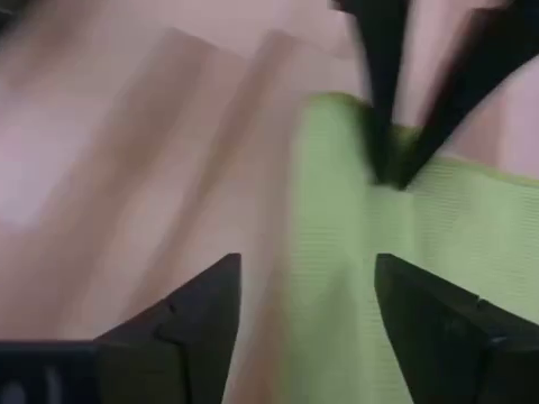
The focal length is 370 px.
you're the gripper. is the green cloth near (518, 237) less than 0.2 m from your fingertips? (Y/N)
Y.

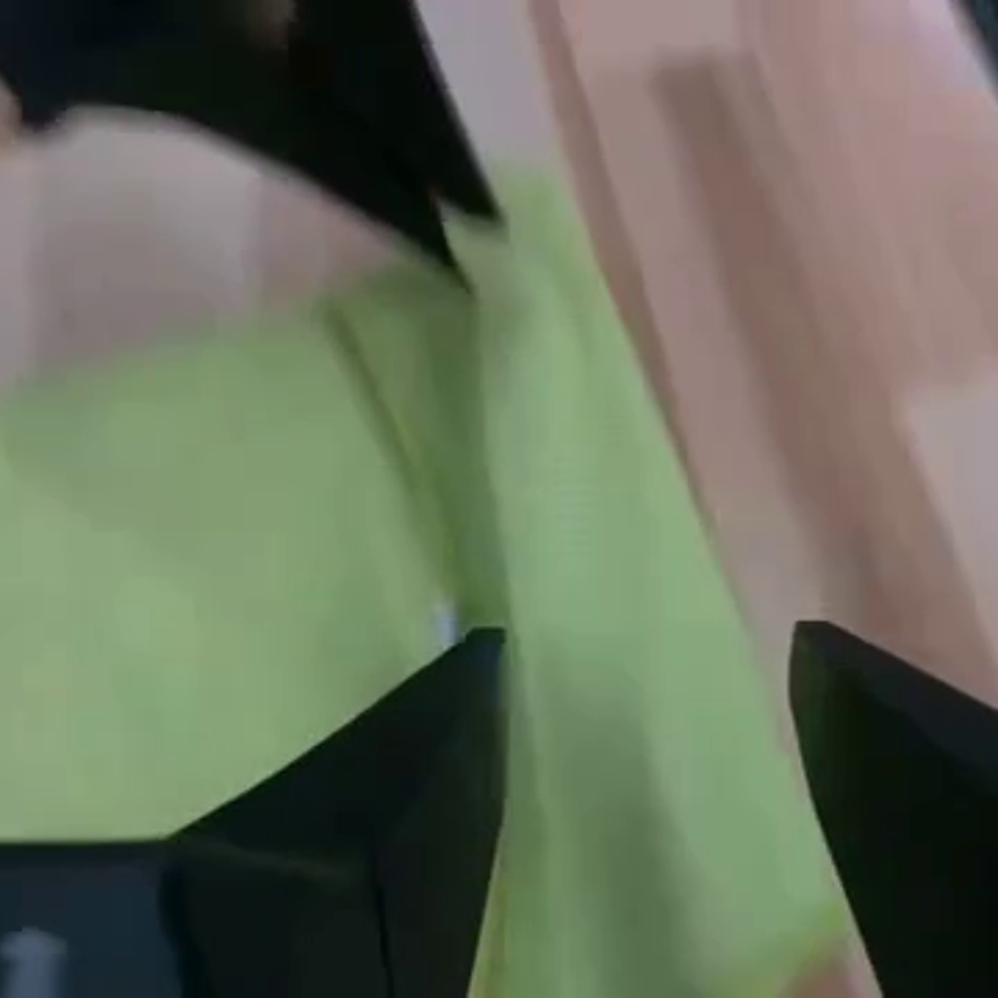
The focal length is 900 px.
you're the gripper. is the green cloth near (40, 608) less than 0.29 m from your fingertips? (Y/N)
Y.

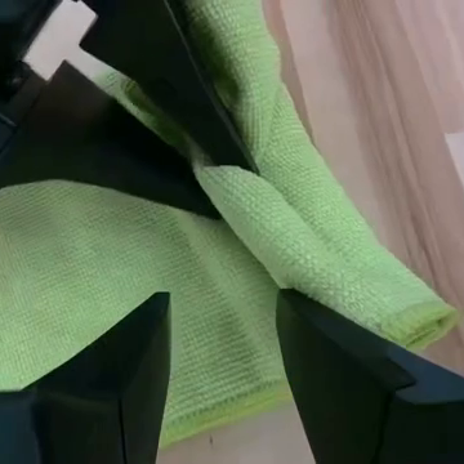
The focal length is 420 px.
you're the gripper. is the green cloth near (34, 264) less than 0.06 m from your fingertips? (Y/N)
N.

